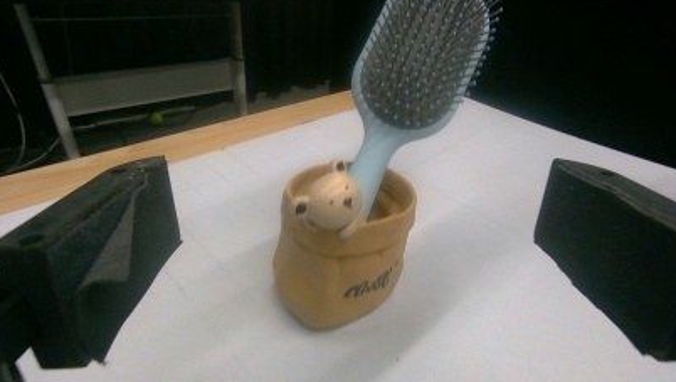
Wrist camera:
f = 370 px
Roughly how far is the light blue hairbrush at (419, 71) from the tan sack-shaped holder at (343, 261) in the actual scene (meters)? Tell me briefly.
Just about 0.123 m.
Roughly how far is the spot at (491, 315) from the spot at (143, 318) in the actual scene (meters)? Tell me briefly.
Just about 0.219 m.
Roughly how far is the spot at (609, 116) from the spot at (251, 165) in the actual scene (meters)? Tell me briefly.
Just about 0.559 m.
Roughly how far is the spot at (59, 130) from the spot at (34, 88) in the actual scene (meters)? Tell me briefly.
Just about 0.158 m.
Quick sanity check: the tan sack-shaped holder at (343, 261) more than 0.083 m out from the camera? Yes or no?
yes
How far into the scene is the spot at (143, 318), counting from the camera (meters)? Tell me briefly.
That's 0.214 m.
